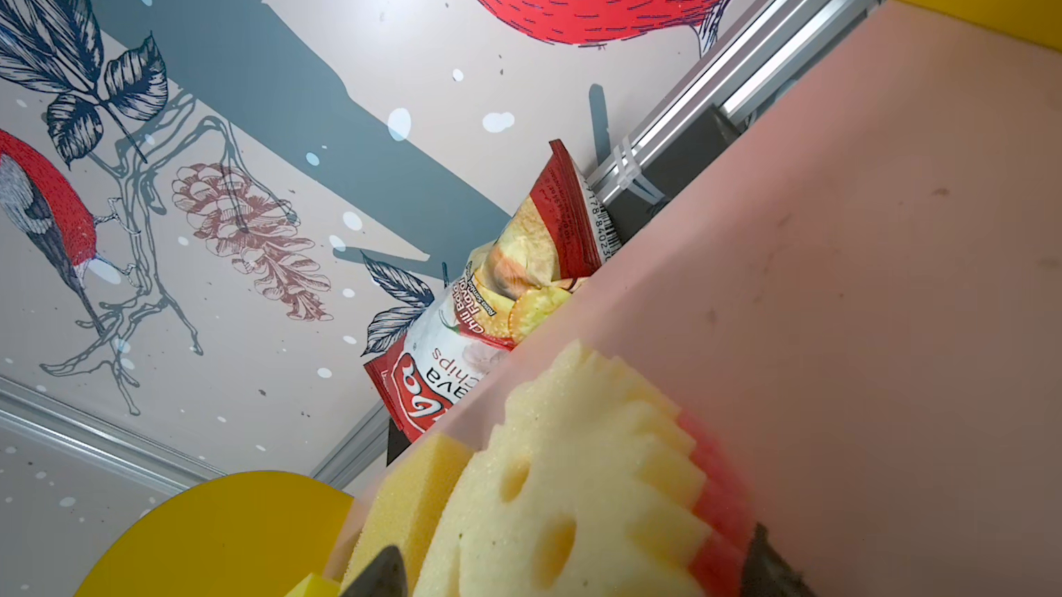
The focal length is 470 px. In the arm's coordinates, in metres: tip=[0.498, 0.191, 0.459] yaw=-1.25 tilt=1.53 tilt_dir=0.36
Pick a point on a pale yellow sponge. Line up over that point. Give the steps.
Pale yellow sponge: pixel (399, 523)
Going straight down, the gripper lands at: (582, 572)
Gap right in the image ~ -0.134 m
Gap up in the image ~ 0.087 m
Image right, in the arm's axes = (cos(yaw), sin(yaw)) = (cos(-1.25), sin(-1.25)) = (0.315, -0.949)
Image up, in the arm's axes = (-sin(yaw), cos(yaw)) = (0.949, 0.315)
Move = gap right * image right + gap up * image up = -0.134 * (0.315, -0.949) + 0.087 * (0.949, 0.315) = (0.040, 0.155) m
Goal = tip + move = (0.498, 0.191) + (0.040, 0.155) = (0.538, 0.346) m
Length of the move = sqrt(0.040**2 + 0.155**2) = 0.160 m
Lined up before moving (within 0.02 m)? 0.160 >= 0.02, so no
